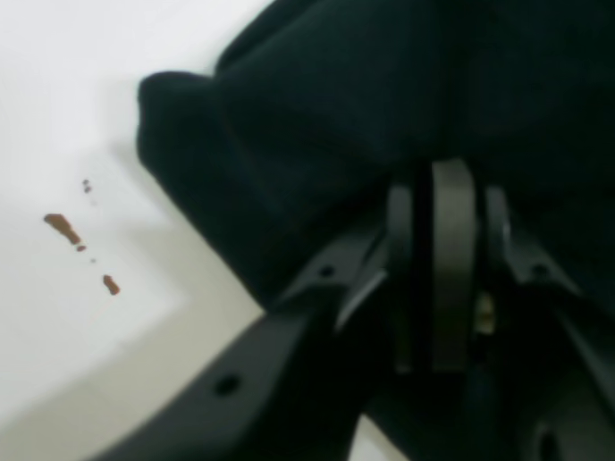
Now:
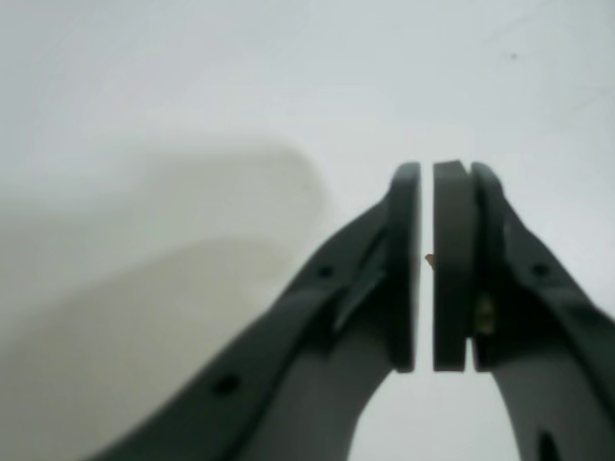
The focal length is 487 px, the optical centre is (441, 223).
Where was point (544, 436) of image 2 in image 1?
on the gripper
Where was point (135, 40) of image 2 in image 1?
out of view
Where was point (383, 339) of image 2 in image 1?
on the gripper
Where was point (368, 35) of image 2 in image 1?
out of view
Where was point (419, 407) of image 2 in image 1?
[109, 394]
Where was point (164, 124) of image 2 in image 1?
out of view
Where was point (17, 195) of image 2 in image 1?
out of view
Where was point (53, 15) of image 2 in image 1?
out of view
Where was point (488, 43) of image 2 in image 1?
out of view
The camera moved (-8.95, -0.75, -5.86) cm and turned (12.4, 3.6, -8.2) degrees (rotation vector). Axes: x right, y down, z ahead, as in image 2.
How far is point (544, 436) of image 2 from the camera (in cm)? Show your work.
Match in image 1: it moves with the camera, so can't triangulate
Estimated depth ≈ 8.0 cm
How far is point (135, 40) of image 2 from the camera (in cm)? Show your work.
Match in image 1: out of view, so can't triangulate
Estimated depth ≈ 14.5 cm
